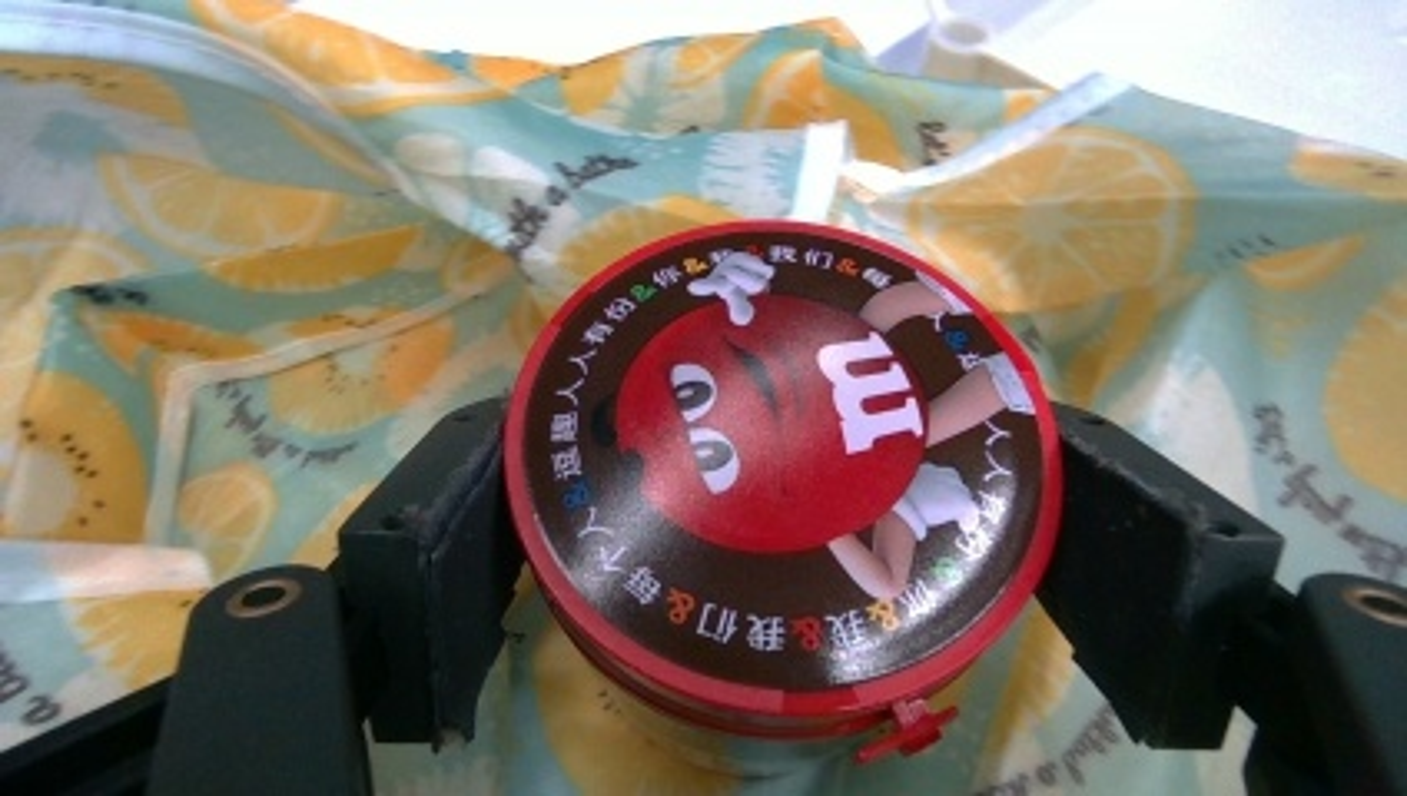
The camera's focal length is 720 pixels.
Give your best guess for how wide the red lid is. 5.8 centimetres
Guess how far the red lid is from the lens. 7.7 centimetres
